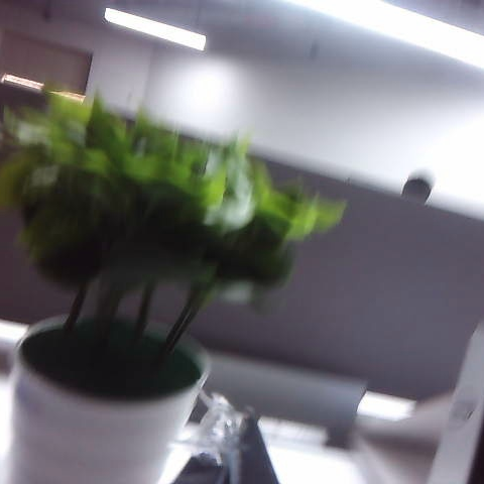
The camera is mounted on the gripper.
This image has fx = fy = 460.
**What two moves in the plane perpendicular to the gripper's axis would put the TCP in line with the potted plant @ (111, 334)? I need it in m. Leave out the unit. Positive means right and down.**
(-0.151, 0.204)

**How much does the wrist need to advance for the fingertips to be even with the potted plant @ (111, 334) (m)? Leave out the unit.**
0.269

